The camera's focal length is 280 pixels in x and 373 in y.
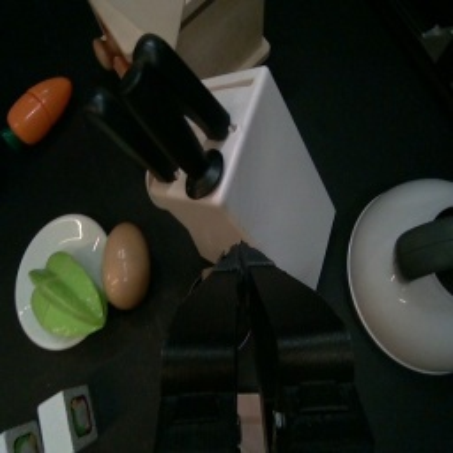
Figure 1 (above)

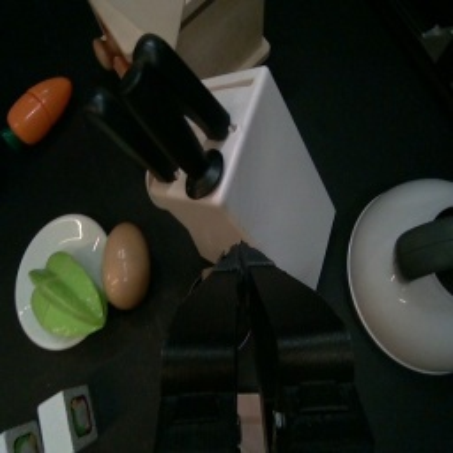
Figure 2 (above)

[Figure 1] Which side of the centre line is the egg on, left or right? Left.
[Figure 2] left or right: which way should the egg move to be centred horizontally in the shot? Right.
